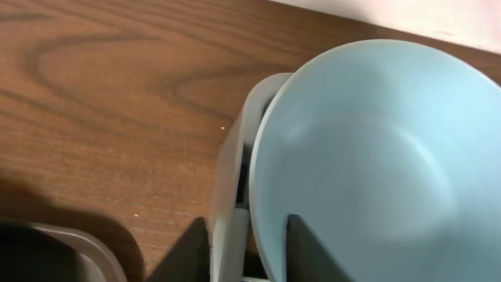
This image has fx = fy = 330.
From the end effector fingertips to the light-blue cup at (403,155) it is 0.082 metres.
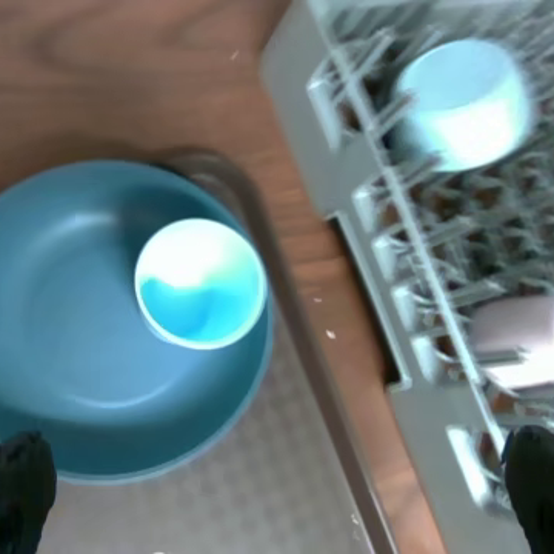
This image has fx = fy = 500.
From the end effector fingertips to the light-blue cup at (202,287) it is 0.254 metres.
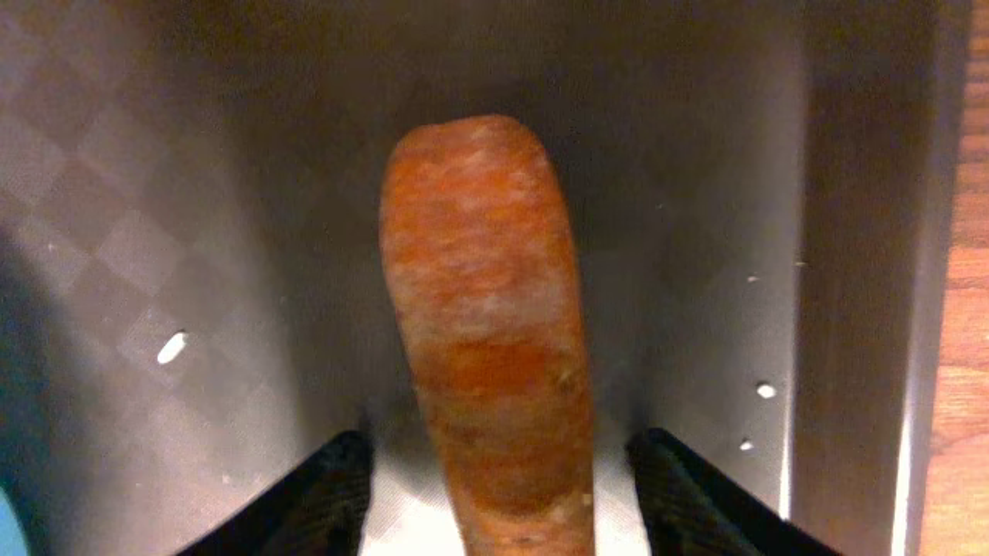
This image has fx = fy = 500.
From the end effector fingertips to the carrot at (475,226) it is 0.052 metres.
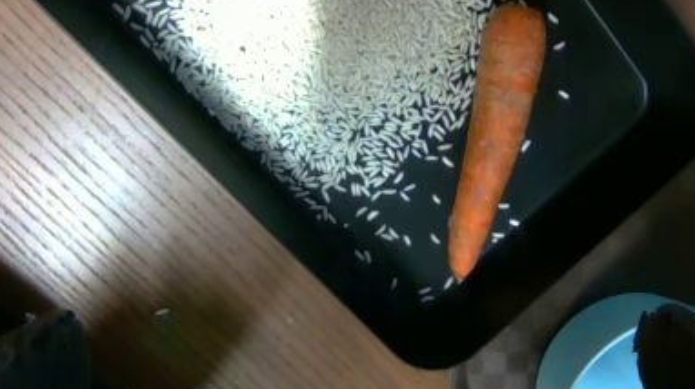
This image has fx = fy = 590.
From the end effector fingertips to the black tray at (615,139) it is 0.241 metres.
